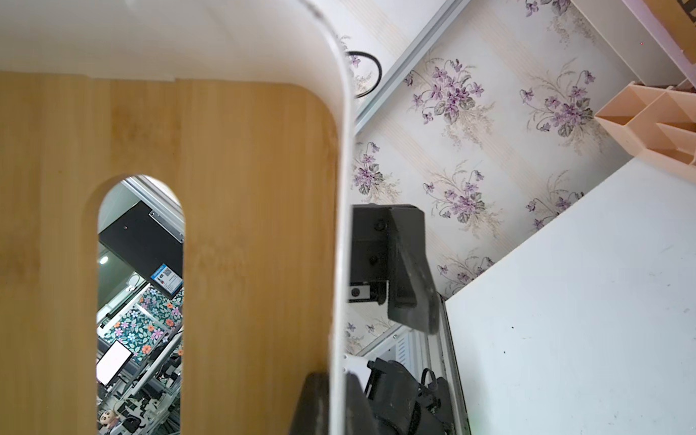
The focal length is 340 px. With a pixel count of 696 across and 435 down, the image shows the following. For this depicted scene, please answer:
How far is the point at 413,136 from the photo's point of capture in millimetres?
659

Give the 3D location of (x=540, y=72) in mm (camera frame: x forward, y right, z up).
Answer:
(596, 327, 234)

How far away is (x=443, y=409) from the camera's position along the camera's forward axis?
563 millimetres

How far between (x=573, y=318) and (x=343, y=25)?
548mm

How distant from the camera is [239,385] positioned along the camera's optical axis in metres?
0.104

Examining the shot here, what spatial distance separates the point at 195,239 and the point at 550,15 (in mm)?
669

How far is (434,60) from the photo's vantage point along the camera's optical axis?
60.1cm

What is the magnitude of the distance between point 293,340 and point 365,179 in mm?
610

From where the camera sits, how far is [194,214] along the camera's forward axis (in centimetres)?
10.1

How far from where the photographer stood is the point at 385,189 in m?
0.708

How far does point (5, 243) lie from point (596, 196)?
73.1cm

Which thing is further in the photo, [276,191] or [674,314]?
[674,314]

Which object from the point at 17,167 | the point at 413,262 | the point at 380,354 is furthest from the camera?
the point at 380,354

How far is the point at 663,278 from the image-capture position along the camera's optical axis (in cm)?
44.0

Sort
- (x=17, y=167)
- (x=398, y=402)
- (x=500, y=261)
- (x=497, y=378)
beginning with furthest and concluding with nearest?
(x=500, y=261)
(x=497, y=378)
(x=398, y=402)
(x=17, y=167)

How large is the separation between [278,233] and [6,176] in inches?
3.27

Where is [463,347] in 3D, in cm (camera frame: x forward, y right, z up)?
(62.5, 19.8, -20.9)

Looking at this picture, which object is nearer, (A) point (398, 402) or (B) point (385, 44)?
(A) point (398, 402)

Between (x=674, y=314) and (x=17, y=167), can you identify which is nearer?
(x=17, y=167)

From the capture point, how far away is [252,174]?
0.101 m

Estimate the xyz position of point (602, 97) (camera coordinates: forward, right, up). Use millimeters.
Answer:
(604, 432, 193)

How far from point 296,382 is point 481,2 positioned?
2.085 feet

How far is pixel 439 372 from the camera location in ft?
2.072
